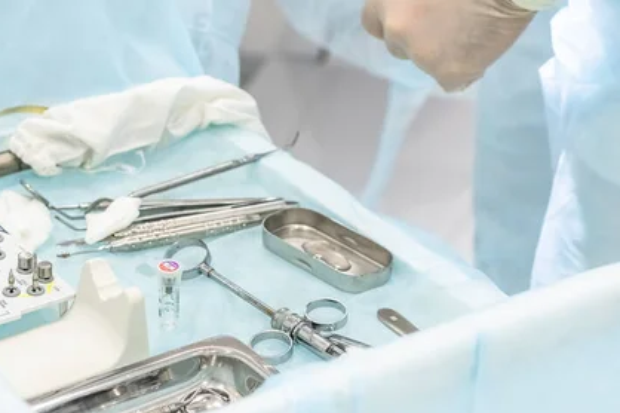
> At what distance from the camera does the stainless steel tray near [156, 391] appear, in feet?
Approx. 3.7 feet
> What distance is there between the white sterile cloth near [129, 121] and the stainless steel tray near [156, 391], in feet?
Approx. 1.1 feet
> Taking 2.6 feet as the threshold, is the silver metal instrument near [160, 189] beyond it from the camera?
Yes
> Depth reading at the white sterile cloth near [129, 121], in feet?
Approx. 4.7 feet
> What's the depth of the surface at [604, 72] in this frame, in feet?
Approx. 4.4 feet
> Of the surface at [359, 412] and the surface at [21, 271], which sits deeper in the scene?
The surface at [21, 271]
> I want to know how far the surface at [261, 205] is from the camera. [feet]
Approx. 4.5 feet
> What's the 3D distance the surface at [604, 72] to the silver metal instrument near [160, 189], in feet?
Approx. 1.1 feet
